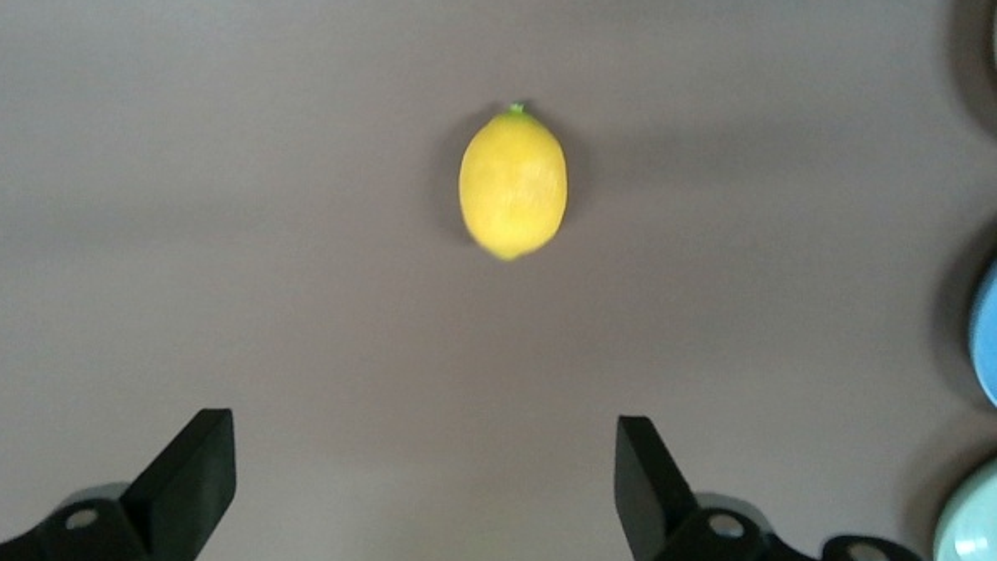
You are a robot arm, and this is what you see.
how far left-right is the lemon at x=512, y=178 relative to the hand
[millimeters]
Right 36 mm
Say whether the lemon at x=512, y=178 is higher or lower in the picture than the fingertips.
Higher
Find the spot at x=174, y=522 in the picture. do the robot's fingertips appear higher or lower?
Higher
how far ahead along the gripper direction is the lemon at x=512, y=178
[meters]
Around 0.205 m
